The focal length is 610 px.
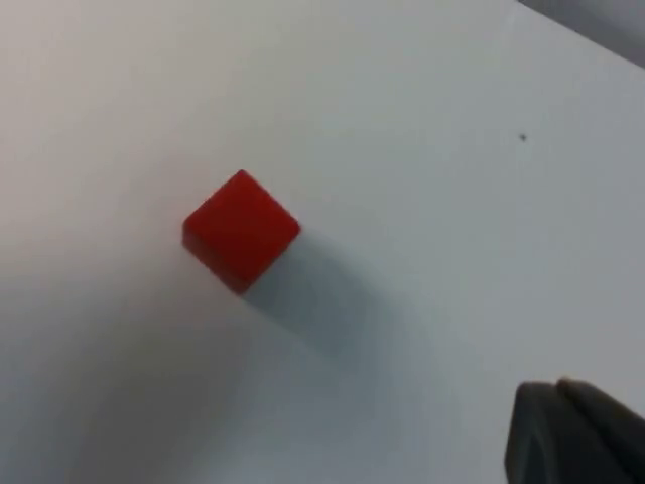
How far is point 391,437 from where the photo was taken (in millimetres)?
383

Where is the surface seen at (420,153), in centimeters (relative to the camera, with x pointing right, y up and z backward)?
(7.1, 7.5, -43.7)

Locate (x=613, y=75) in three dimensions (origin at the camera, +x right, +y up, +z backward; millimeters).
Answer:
(232, 147, -494)

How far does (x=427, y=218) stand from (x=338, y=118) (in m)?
0.094

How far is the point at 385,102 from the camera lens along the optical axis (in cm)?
44.1

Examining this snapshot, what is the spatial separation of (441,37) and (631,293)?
23.4 centimetres

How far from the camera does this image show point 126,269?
14.58 inches

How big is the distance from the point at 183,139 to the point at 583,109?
304 mm

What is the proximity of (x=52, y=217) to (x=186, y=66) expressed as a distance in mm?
133

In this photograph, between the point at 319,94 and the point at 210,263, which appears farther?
the point at 319,94

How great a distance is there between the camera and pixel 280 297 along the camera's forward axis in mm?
388

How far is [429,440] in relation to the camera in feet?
1.273

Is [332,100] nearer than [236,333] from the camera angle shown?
No

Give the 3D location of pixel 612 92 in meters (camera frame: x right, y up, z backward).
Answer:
(0.230, 0.132, -0.490)

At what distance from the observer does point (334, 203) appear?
0.412 metres

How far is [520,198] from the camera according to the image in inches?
17.59

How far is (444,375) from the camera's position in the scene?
0.400m

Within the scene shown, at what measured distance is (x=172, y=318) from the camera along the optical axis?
369mm

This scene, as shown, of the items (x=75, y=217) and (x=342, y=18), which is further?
(x=342, y=18)

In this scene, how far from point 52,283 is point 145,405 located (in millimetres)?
89

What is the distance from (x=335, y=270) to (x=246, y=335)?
2.82 inches
